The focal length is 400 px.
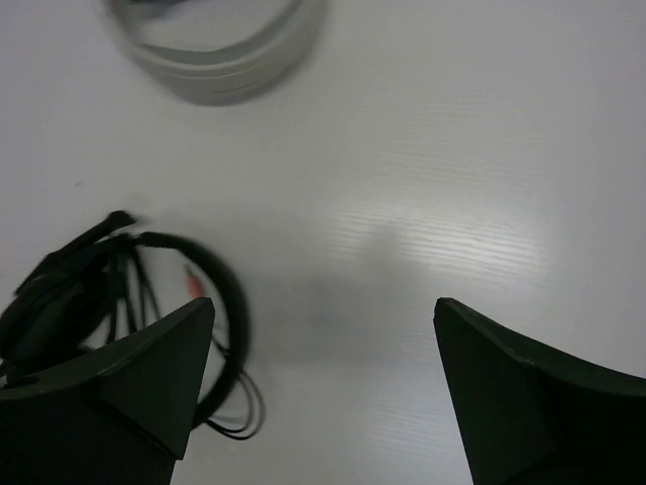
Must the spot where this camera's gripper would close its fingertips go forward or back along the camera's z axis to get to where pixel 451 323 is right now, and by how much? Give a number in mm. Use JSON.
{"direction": "back", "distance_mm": 22}

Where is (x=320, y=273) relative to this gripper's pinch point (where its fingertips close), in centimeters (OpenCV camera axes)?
(-0.5, 0.0, 17.6)

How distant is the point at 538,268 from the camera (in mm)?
300

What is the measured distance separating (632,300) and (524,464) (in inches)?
10.94

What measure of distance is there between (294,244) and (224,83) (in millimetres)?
132

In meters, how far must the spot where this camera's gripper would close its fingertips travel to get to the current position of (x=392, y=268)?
0.176

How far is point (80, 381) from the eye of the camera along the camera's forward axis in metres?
0.072

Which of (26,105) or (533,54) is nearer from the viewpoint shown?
(533,54)

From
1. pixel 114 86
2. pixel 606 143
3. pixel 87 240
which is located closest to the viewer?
pixel 606 143

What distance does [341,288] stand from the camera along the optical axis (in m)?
0.322

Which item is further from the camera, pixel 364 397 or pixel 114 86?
pixel 114 86

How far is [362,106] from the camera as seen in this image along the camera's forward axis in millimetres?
319

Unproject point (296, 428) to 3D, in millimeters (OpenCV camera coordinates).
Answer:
(-28, 150, 328)

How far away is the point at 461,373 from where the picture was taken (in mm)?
119

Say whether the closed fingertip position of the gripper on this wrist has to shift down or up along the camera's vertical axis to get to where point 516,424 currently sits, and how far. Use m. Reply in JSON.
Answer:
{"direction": "down", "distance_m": 0.017}

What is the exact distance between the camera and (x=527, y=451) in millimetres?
80

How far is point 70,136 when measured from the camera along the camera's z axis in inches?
13.97

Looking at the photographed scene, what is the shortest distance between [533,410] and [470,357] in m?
0.033

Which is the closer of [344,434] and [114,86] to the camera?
[344,434]

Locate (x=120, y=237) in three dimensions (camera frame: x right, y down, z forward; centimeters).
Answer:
(-16.4, -0.7, 30.9)

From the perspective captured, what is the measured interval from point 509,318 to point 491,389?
22.8cm

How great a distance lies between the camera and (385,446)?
318 millimetres

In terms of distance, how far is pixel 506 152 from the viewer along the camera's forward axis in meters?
0.303

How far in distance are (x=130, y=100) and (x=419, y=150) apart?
0.254 meters

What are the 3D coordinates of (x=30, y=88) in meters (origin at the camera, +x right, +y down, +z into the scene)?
(-0.275, -0.146, 0.360)

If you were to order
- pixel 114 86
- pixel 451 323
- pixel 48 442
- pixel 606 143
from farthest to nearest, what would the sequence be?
pixel 114 86 → pixel 606 143 → pixel 451 323 → pixel 48 442

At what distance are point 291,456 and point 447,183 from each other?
10.10 inches
